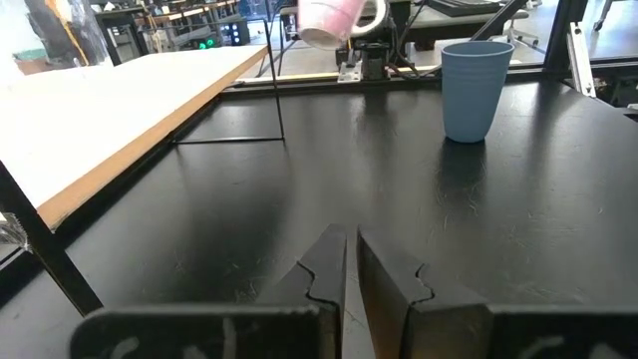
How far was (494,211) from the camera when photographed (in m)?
0.331

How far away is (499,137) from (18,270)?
606 millimetres

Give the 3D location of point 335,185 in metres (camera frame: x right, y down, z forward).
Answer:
(0.017, 0.005, 0.401)

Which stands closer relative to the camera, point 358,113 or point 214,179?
point 214,179

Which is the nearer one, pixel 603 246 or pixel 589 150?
pixel 603 246

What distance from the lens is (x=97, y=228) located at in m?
0.374

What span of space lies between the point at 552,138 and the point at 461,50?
17.9 cm

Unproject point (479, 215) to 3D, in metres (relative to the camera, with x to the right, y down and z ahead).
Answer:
(0.161, 0.034, 0.327)

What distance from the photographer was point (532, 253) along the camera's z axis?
0.278 metres

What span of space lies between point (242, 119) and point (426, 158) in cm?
36.4

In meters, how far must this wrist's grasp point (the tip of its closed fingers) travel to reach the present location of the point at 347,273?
0.180

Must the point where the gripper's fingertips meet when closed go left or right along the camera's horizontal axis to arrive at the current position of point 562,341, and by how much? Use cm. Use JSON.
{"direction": "right", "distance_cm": 1.7}

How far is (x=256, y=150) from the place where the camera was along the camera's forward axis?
508mm

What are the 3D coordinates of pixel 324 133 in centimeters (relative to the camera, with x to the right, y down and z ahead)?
(0.5, -8.2, 53.9)

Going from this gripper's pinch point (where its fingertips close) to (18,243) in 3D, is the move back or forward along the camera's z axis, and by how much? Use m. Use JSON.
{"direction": "forward", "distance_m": 0.032}

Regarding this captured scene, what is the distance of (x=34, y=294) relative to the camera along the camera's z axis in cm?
29.5

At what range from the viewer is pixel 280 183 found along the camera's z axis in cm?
41.8

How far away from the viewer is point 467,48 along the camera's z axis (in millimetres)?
440

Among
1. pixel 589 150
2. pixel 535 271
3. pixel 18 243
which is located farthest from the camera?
pixel 589 150

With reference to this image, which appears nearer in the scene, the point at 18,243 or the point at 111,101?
the point at 18,243

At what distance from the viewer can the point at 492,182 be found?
1.227ft

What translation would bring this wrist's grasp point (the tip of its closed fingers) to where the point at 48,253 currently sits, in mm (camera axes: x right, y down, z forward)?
(-138, 14, 40)

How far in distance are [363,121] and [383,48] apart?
0.749ft

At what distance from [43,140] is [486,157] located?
45.7 centimetres

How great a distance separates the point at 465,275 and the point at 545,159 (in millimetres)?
242

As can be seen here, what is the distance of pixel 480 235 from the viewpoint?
0.995 feet

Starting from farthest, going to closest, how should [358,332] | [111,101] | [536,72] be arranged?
1. [536,72]
2. [111,101]
3. [358,332]
